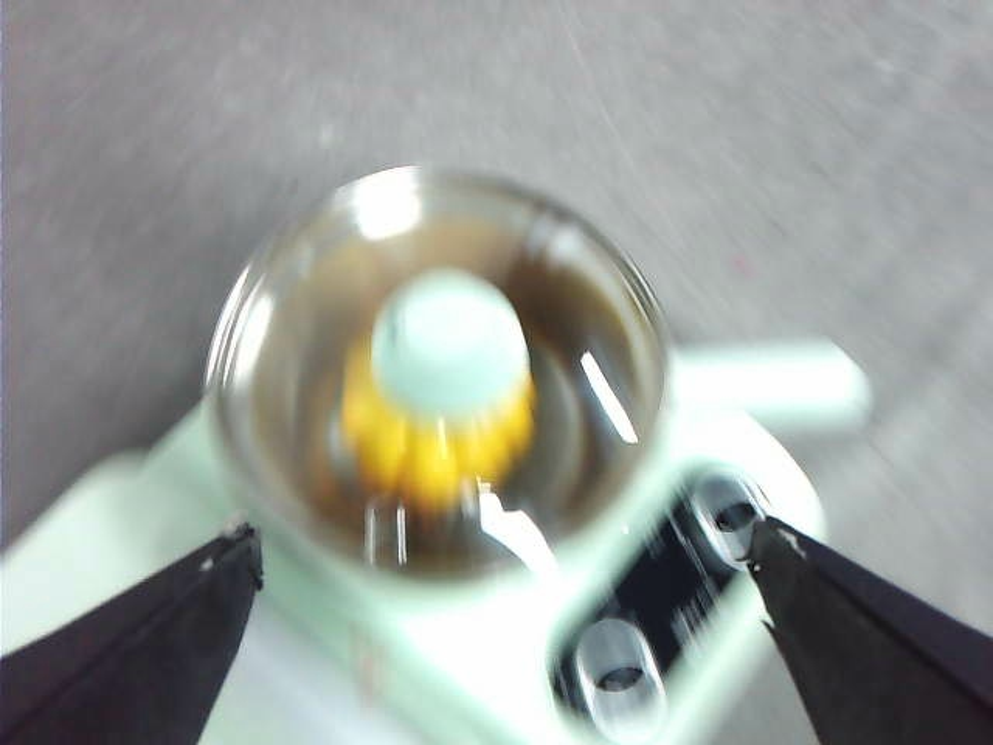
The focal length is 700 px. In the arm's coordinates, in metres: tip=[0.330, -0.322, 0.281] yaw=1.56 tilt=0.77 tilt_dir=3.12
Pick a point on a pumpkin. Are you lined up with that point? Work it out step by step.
Pumpkin: at (427, 450)
Spot straight below the gripper: (506, 624)
Gap right in the image: about -0.027 m
Gap up in the image: about 0.049 m
Image right, in the arm's axes = (cos(yaw), sin(yaw)) = (cos(1.56), sin(1.56)) = (0.011, 1.000)
Image up, in the arm's axes = (-sin(yaw), cos(yaw)) = (-1.000, 0.011)
Move = gap right * image right + gap up * image up = -0.027 * (0.011, 1.000) + 0.049 * (-1.000, 0.011) = (-0.049, -0.026) m
Goal = tip + move = (0.330, -0.322) + (-0.049, -0.026) = (0.281, -0.348) m
Length of the move = sqrt((-0.049)^2 + (-0.026)^2) = 0.055 m
Lined up (within 0.02 m)? 0.055 >= 0.02, so no
